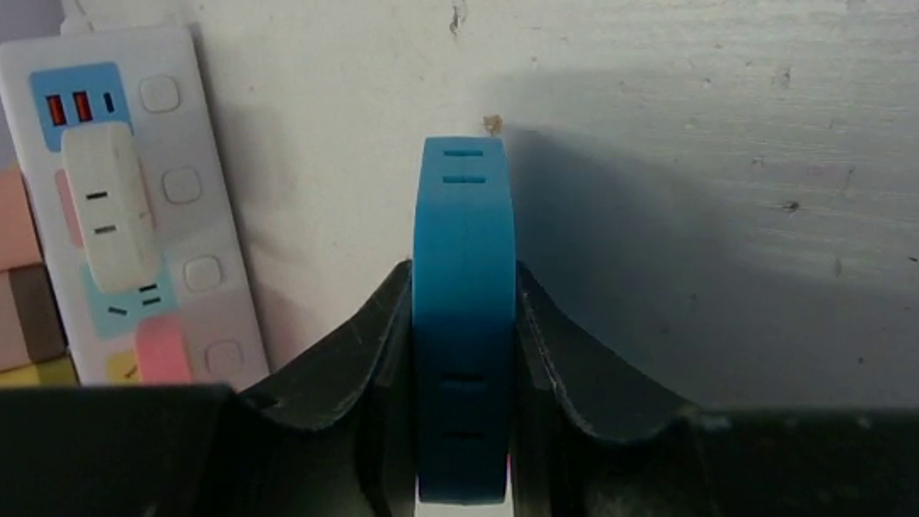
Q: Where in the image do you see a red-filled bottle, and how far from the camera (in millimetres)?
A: not in this picture
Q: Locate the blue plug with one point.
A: [462, 234]
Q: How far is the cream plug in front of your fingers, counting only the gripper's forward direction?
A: approx. 89 millimetres
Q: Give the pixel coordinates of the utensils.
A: not in view
